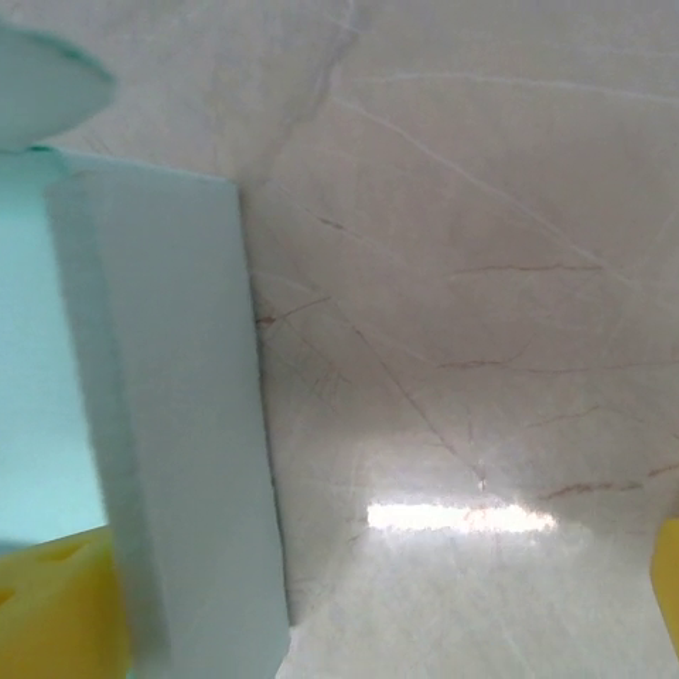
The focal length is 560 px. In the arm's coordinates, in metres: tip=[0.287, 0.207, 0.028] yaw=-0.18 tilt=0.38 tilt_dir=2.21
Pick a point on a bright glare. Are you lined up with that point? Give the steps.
Bright glare: at (386, 517)
Spot straight below the gripper: (424, 501)
Offset right in the picture ≈ -0.008 m
Offset up in the picture ≈ -0.005 m
Picture right, in the arm's axes = (cos(yaw), sin(yaw)) = (cos(-0.18), sin(-0.18)) = (0.984, -0.179)
Picture up, in the arm's axes = (-sin(yaw), cos(yaw)) = (0.179, 0.984)
Move = offset right × picture right + offset up × picture up = -0.008 × (0.984, -0.179) + (-0.005) × (0.179, 0.984) = (-0.009, -0.003) m
Target = tip + move = (0.287, 0.207) + (-0.009, -0.003) = (0.278, 0.204) m
Length of the move = √((-0.009)² + (-0.003)²) = 0.009 m
Lined up (within 0.02 m)? 0.009 < 0.02, so yes
